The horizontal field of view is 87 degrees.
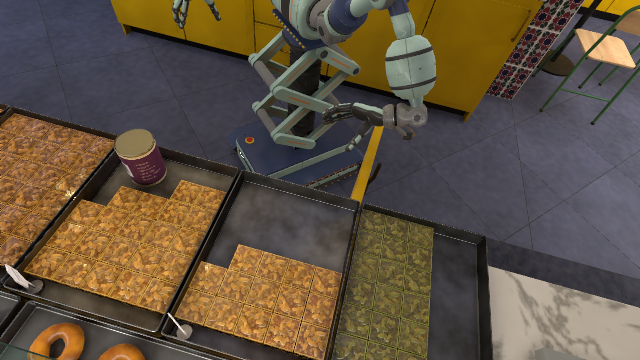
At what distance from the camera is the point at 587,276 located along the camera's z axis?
1813 mm

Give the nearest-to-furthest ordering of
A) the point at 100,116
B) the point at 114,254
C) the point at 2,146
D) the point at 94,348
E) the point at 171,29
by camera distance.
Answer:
the point at 94,348 → the point at 114,254 → the point at 2,146 → the point at 100,116 → the point at 171,29

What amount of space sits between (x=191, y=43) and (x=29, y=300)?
2.340m

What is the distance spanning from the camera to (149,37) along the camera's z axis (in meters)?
2.573

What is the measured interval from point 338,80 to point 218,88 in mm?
1119

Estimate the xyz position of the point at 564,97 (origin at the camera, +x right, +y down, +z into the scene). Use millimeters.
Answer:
(1971, -665, 2747)

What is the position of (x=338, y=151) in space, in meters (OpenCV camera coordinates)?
(0.104, -0.160, 1.913)

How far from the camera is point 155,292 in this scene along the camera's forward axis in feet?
2.001

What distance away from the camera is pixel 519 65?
7.924 feet

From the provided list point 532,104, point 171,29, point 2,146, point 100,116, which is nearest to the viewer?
point 2,146

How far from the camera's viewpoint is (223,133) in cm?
210.1

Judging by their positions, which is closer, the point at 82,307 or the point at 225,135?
the point at 82,307

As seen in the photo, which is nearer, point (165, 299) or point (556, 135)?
point (165, 299)

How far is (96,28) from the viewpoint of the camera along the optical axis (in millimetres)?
2561

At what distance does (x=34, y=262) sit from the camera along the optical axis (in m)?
0.617

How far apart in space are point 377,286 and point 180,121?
1841 millimetres

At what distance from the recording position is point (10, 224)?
65.3 centimetres

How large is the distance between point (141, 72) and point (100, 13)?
834 millimetres

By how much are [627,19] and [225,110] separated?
8.191 feet

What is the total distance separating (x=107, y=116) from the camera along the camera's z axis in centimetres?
207.2

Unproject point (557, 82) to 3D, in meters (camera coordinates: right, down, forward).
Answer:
(1.995, -0.819, 2.862)

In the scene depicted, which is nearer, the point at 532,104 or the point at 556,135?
the point at 556,135

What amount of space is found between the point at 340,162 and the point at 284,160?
321mm
